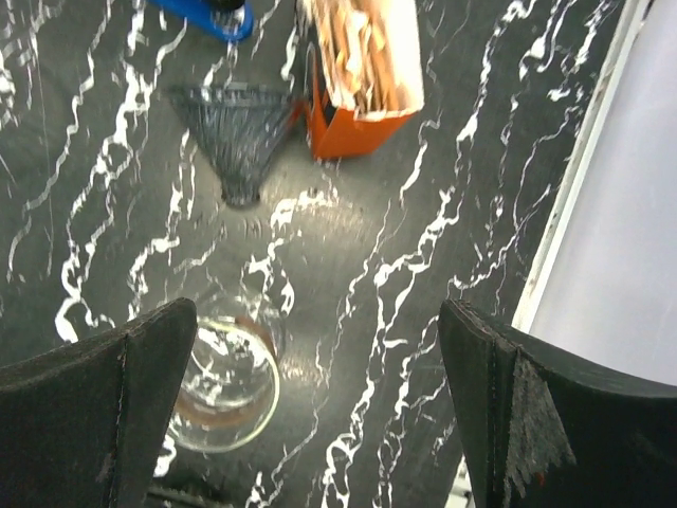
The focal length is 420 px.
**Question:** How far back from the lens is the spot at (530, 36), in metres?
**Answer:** ~0.402 m

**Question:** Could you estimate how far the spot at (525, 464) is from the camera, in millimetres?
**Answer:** ~84 mm

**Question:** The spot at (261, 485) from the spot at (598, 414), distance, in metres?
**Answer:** ~0.376 m

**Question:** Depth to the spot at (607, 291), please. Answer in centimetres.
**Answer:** ~38.0 cm

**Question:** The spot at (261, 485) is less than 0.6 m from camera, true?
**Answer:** yes

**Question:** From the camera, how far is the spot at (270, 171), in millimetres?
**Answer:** ~366 mm

